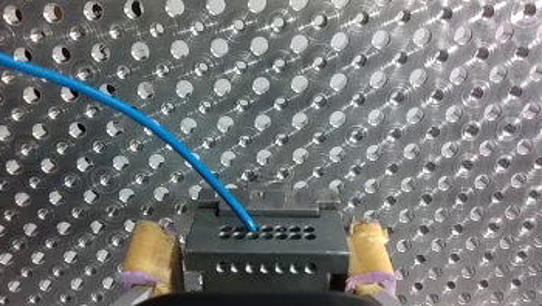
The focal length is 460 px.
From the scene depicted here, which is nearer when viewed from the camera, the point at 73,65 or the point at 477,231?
the point at 73,65

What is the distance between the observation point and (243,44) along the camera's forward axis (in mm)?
235

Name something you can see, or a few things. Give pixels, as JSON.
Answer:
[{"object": "black connector", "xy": [267, 246]}, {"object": "cable", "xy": [116, 104]}, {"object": "metal holder", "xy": [264, 200]}]

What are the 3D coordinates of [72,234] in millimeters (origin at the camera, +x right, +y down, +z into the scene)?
(-118, 48, 271)

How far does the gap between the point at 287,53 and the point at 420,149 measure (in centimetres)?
8.9

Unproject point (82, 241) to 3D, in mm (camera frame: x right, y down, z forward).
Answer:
(-112, 53, 273)

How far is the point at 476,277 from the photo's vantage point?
0.943ft

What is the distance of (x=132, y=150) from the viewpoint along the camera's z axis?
0.25 metres

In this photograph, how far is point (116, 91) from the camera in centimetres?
24.2

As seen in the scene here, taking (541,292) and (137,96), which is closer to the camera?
(137,96)

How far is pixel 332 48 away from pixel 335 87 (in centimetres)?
2.0

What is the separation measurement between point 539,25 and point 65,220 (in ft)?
0.89

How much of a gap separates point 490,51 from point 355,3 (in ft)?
0.24

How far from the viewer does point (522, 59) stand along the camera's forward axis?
241 millimetres

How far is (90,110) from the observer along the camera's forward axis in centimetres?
24.6

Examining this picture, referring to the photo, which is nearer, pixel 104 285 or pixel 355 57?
pixel 355 57

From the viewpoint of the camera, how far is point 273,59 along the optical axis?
0.24 meters

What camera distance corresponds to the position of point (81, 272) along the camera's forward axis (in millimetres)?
281
